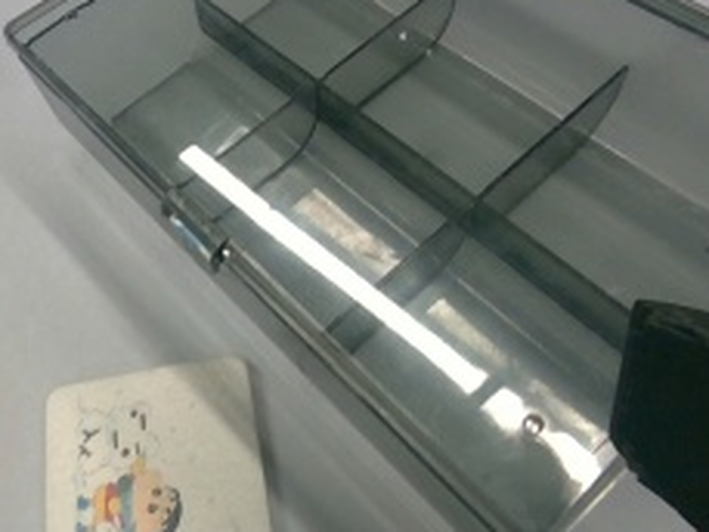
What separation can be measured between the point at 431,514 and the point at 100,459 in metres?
0.086

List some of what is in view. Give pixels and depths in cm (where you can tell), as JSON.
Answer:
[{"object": "smoky clear divided box", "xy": [506, 208]}, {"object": "small square tile", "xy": [159, 484], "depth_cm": 16.6}]

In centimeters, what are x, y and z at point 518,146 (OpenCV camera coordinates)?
(4.9, -3.6, 21.9)

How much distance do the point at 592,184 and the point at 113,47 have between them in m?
0.153

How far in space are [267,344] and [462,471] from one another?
61 mm

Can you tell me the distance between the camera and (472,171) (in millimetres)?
216

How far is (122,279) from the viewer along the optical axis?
0.200m

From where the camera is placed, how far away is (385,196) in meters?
0.211

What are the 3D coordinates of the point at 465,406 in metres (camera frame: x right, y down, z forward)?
(0.028, 0.037, 0.181)

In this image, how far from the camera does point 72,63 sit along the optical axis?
0.653 feet

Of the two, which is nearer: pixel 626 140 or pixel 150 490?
pixel 150 490

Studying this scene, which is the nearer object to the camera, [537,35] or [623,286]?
[623,286]

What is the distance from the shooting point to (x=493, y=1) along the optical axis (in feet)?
0.811

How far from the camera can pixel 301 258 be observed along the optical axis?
0.201 metres

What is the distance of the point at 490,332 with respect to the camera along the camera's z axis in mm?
190

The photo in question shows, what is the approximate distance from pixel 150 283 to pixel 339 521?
8.8 cm

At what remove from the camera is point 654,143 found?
218 millimetres

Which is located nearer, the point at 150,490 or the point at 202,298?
the point at 150,490
